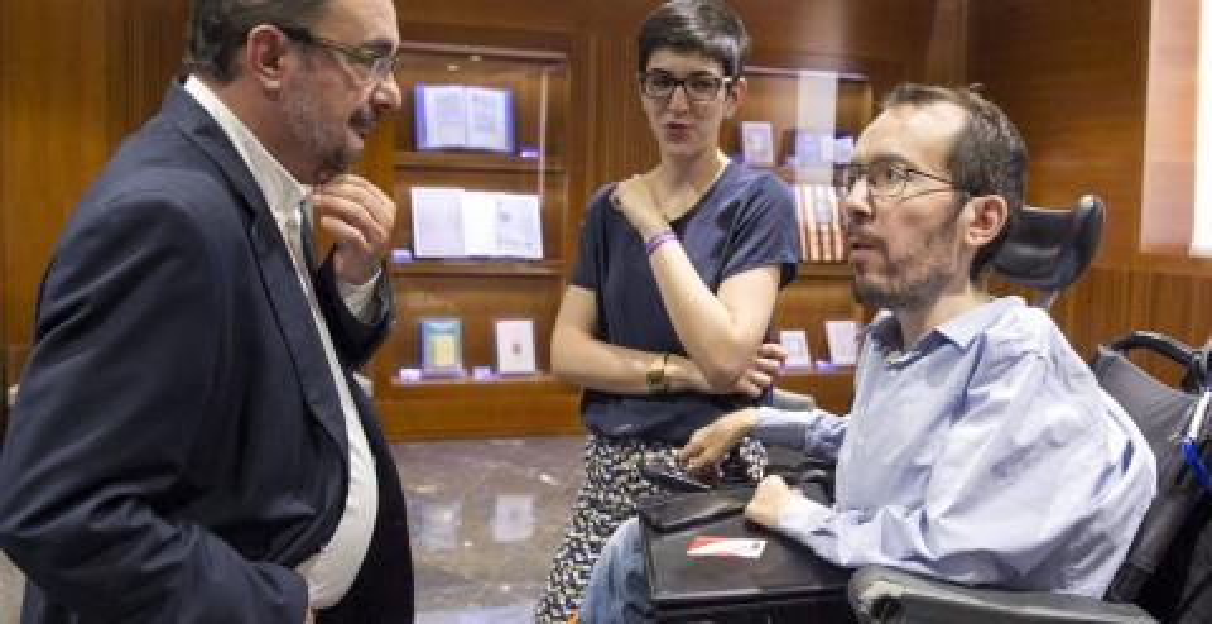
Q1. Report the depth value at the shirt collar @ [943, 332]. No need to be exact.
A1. 1.75 m

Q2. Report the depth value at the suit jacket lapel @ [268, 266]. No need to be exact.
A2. 1.45 m

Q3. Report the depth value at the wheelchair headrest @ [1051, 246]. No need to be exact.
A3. 2.22 m

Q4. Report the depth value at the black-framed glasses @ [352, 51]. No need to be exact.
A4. 1.50 m

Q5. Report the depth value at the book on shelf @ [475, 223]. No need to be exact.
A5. 4.74 m

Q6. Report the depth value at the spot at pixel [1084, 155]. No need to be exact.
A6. 4.72 m

